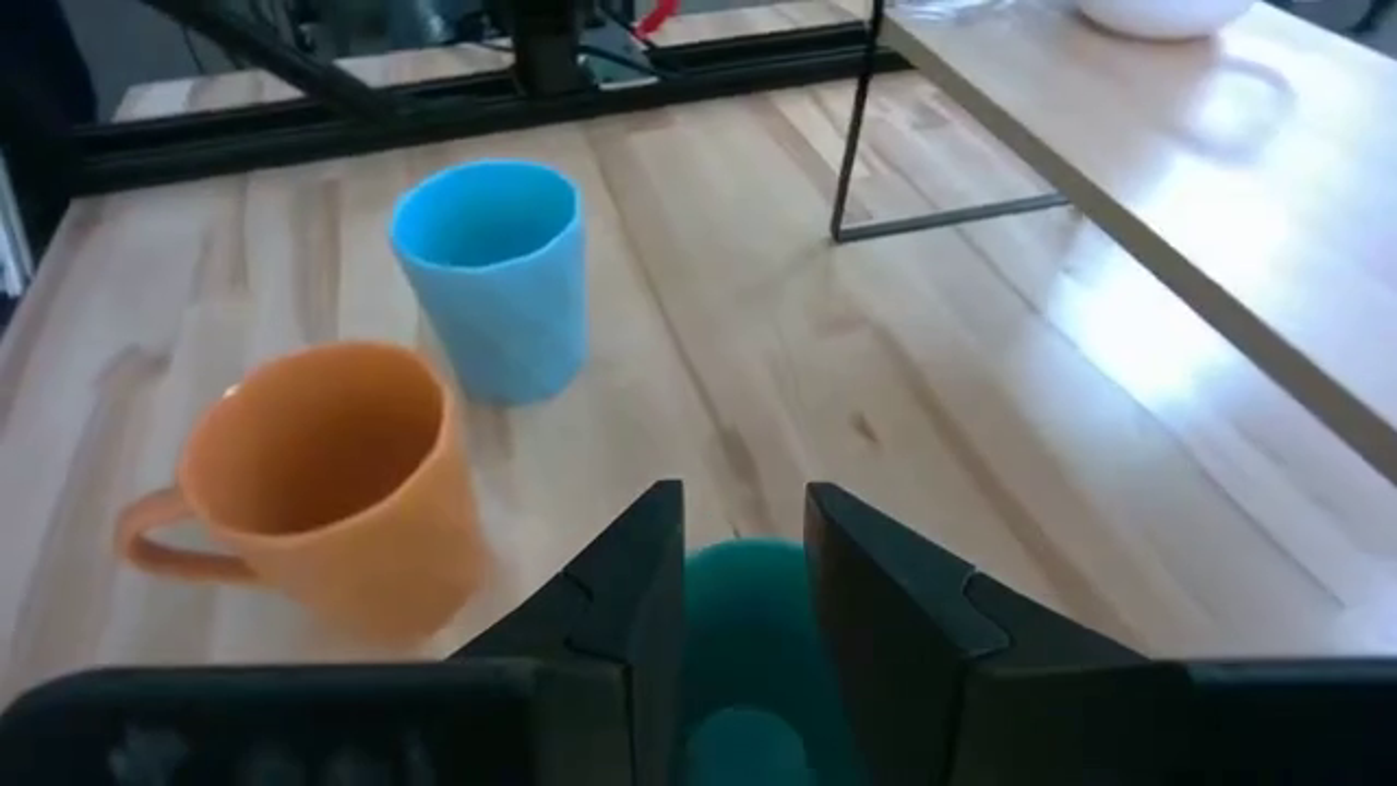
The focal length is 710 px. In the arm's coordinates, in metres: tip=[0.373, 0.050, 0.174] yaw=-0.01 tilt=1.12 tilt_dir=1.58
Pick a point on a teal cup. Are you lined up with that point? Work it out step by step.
Teal cup: at (743, 623)
Going straight down, the gripper lands: below the image
Offset right in the image ~ 0.001 m
Offset up in the image ~ 0.037 m
Image right, in the arm's axes = (cos(yaw), sin(yaw)) = (cos(-0.01), sin(-0.01)) = (1.000, -0.010)
Image up, in the arm's axes = (-sin(yaw), cos(yaw)) = (0.010, 1.000)
Move = offset right * image right + offset up * image up = 0.001 * (1.000, -0.010) + 0.037 * (0.010, 1.000) = (0.001, 0.037) m
Goal = tip + move = (0.373, 0.050) + (0.001, 0.037) = (0.374, 0.087) m
Distance to move = sqrt(0.001**2 + 0.037**2) = 0.037 m
Lined up (within 0.02 m)? 0.037 >= 0.02, so no
